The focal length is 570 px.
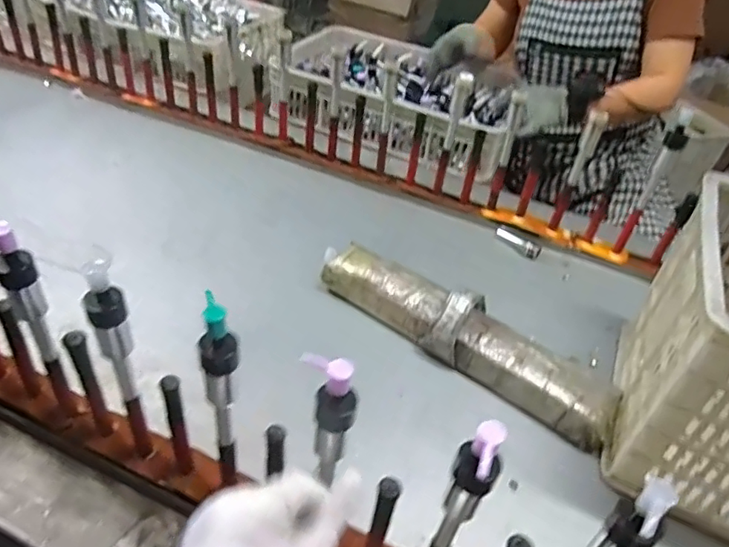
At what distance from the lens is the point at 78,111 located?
1064mm

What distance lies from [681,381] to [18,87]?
1.236 meters

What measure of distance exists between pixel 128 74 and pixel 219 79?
0.651ft

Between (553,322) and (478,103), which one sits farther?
(478,103)

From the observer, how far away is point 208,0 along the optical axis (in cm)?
136.1

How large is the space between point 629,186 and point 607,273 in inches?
13.58

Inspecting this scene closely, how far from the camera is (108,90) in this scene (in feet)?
3.703

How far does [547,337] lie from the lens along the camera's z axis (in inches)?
32.78

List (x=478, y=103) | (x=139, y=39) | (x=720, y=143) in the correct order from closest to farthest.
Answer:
(x=139, y=39), (x=478, y=103), (x=720, y=143)

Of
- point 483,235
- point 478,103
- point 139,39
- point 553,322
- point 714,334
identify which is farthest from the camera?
point 478,103

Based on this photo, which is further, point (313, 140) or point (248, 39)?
point (248, 39)

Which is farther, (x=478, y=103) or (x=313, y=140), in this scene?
(x=478, y=103)

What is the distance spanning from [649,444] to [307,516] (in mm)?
394

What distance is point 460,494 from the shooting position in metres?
0.389

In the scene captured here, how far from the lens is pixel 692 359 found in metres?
0.513

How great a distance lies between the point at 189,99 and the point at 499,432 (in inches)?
37.69

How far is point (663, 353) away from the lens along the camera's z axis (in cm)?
58.6

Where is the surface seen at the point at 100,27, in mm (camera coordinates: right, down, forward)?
(-493, -459, 1056)

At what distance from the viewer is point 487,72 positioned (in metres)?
1.323

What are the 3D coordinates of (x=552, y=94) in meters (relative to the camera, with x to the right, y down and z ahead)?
(0.364, -0.348, 1.096)

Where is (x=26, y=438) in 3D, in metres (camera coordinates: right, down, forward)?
(-0.355, 0.173, 0.594)

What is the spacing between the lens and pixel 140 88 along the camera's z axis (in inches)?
43.73

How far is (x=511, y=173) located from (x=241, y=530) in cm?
107.7
